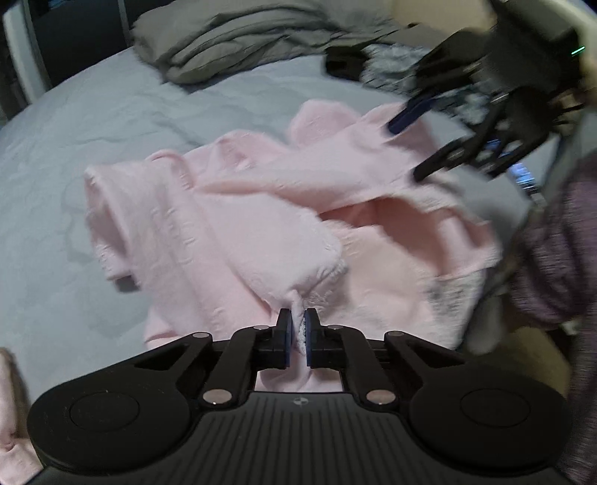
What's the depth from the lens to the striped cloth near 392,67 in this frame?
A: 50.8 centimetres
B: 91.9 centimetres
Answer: A
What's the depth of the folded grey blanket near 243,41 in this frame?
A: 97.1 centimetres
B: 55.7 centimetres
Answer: B
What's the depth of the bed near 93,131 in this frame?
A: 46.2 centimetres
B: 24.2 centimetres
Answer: A
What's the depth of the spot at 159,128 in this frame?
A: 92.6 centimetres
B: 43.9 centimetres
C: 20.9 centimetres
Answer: B
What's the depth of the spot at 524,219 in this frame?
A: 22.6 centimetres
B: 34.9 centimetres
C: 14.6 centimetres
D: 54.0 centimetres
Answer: B
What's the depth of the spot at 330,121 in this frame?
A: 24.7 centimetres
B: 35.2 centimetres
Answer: B
